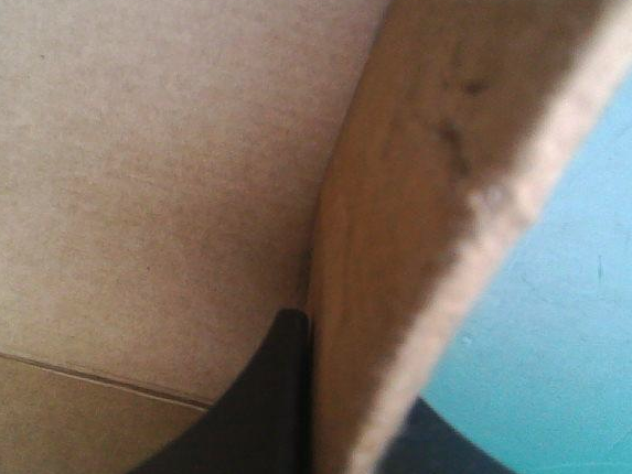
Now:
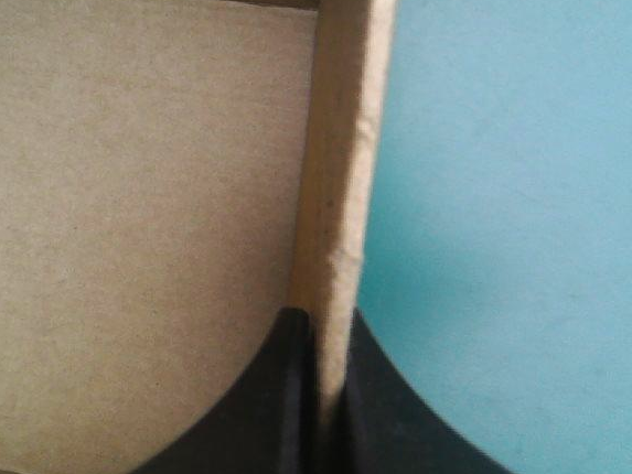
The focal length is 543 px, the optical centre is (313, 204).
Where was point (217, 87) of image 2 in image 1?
out of view
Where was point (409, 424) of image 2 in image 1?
on the gripper
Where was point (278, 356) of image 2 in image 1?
on the gripper
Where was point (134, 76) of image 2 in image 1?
out of view
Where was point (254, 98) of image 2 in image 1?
out of view
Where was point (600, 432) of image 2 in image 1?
out of view
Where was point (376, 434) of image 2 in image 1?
on the gripper
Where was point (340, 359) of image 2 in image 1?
moved
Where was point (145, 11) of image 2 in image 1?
out of view
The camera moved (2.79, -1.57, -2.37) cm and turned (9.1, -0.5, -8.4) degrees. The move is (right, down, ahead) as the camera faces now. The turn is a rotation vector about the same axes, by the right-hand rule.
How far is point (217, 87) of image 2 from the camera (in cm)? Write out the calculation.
Same point in image 1: out of view, so can't triangulate
Depth by eye: about 18.3 cm
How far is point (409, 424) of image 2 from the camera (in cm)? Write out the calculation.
Same point in image 1: it moves with the camera, so can't triangulate
Depth by eye: about 7.6 cm
